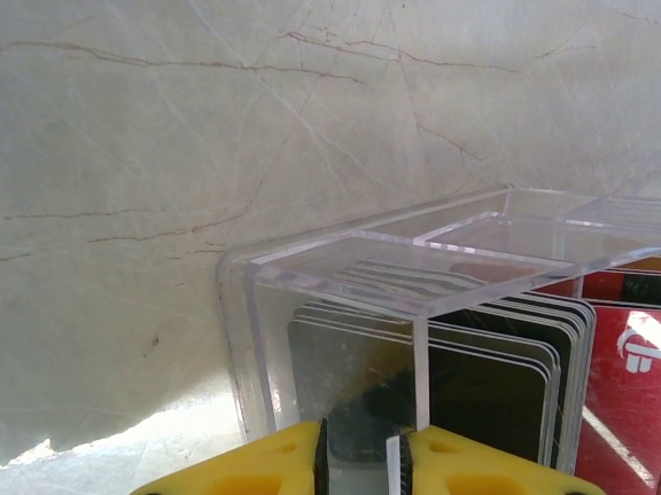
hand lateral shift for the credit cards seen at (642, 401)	60 mm right.
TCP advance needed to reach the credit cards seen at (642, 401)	7 mm.
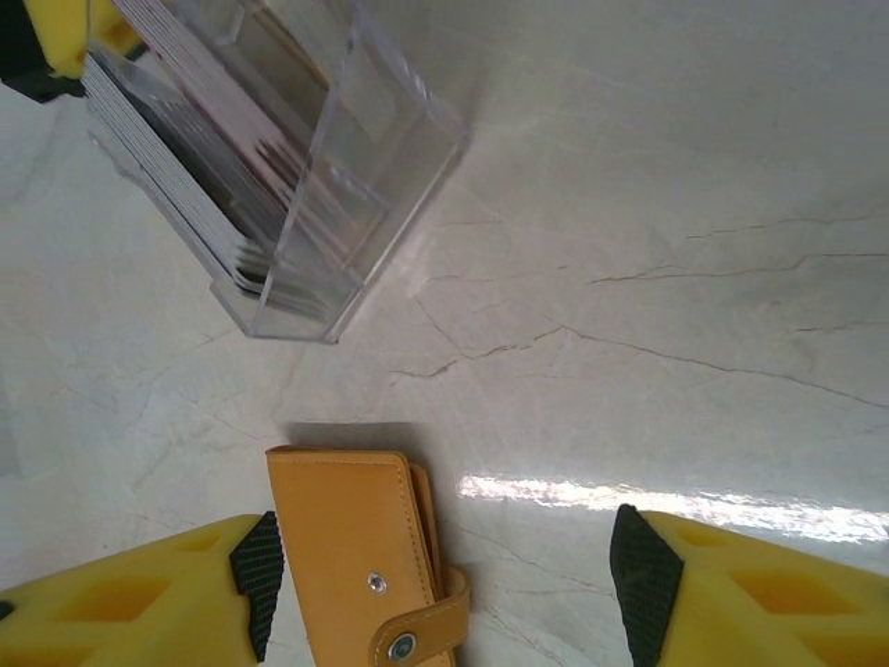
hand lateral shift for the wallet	34 mm left.
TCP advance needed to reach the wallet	84 mm.
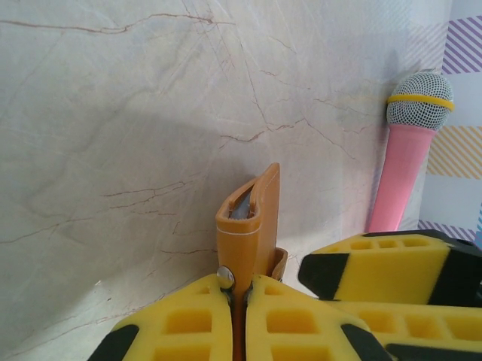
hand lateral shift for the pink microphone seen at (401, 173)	148 mm right.
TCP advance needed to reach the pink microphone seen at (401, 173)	172 mm.
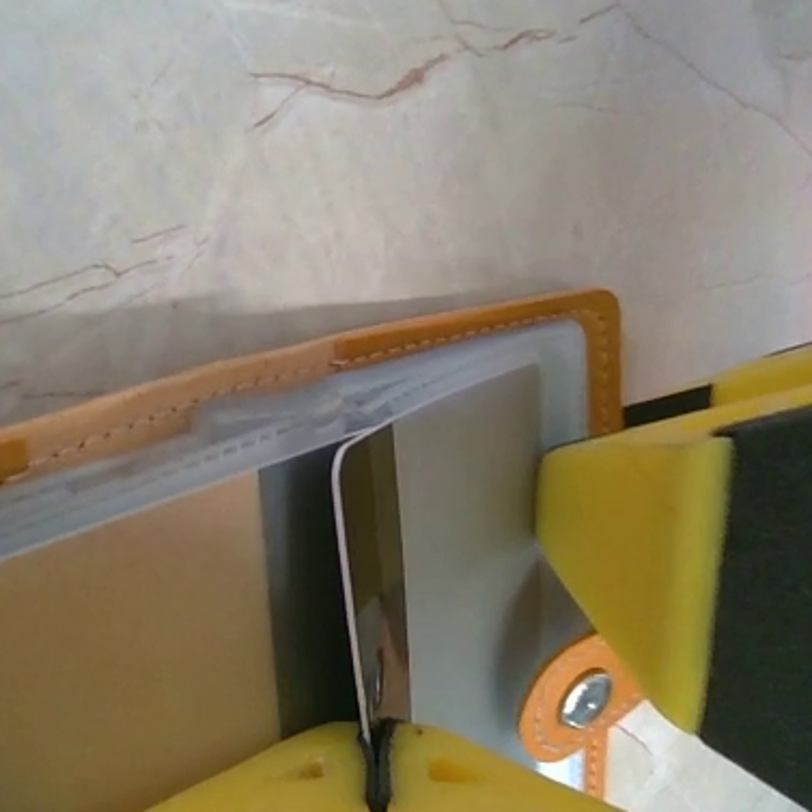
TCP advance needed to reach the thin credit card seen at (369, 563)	17 mm.
